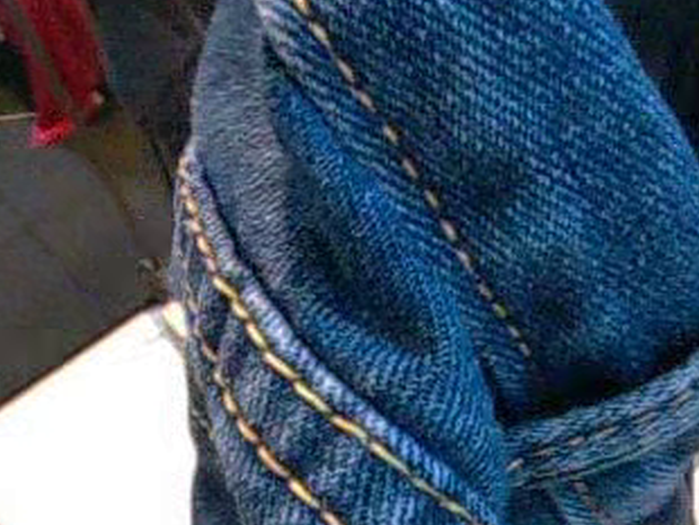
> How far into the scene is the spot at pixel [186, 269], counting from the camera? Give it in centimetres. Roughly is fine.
In camera coordinates, the spot at pixel [186, 269] has a depth of 8 cm.
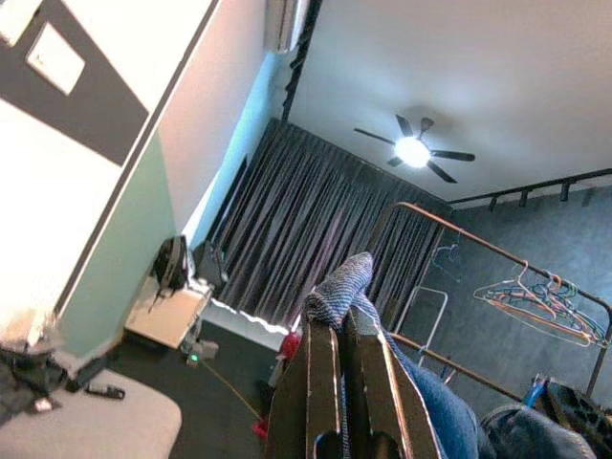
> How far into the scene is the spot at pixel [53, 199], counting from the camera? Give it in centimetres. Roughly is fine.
In camera coordinates, the spot at pixel [53, 199] has a depth of 101 cm.
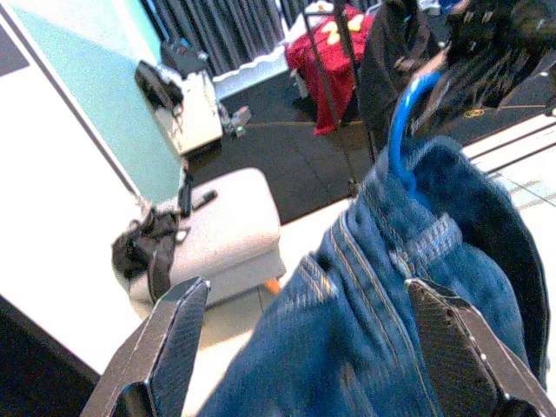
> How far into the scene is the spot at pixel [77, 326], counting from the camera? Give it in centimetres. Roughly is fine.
In camera coordinates, the spot at pixel [77, 326] has a depth of 90 cm.
